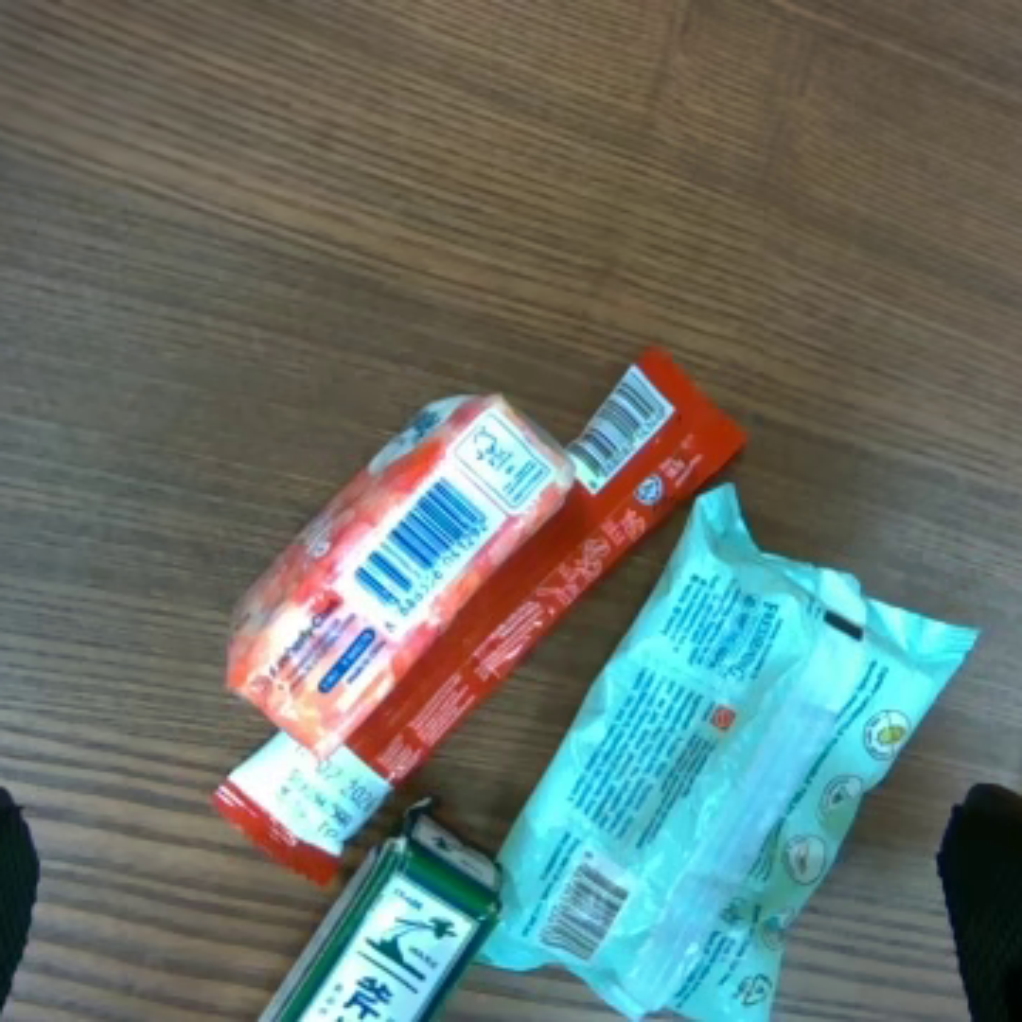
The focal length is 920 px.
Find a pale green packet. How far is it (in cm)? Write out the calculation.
Location: (770, 679)
Edge pixels: (582, 709), (836, 849)
Size in pixels = √((836 - 582)² + (849 - 709)²) = 290 px
Real size ≈ 7.2 cm
Distance = focal length · real size / size in pixels = 920 · 7.2 / 290 = 22.8 cm
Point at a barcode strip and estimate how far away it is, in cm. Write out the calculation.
Location: (444, 523)
Edge pixels: (376, 596), (467, 499)
Size in pixels = √((467 - 376)² + (596 - 499)²) = 133 px
Real size ≈ 2.5 cm
Distance = focal length · real size / size in pixels = 920 · 2.5 / 133 = 17.3 cm
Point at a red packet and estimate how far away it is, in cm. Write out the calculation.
Location: (657, 441)
Edge pixels: (261, 846), (698, 392)
Size in pixels = √((698 - 261)² + (846 - 392)²) = 630 px
Real size ≈ 15.3 cm
Distance = focal length · real size / size in pixels = 920 · 15.3 / 630 = 22.3 cm
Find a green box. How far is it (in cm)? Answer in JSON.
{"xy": [413, 918], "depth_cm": 20.2}
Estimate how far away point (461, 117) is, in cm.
22.2
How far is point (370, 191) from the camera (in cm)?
21.7
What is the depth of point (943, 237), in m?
0.257
